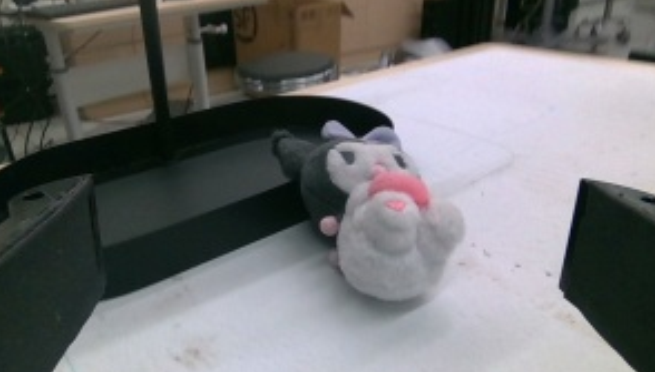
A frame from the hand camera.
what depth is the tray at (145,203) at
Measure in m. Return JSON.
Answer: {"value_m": 0.31}
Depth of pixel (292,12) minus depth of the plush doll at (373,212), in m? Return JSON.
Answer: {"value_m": 1.94}
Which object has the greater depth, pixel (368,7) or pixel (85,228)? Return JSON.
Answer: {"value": "pixel (368,7)"}
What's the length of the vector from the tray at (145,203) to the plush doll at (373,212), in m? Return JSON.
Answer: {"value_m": 0.18}
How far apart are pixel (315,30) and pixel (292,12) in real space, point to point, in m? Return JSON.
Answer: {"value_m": 0.14}
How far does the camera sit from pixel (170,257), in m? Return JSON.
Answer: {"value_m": 0.24}
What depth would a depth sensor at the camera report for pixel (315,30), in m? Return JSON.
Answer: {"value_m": 2.24}
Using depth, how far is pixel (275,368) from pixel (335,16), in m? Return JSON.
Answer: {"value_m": 2.27}
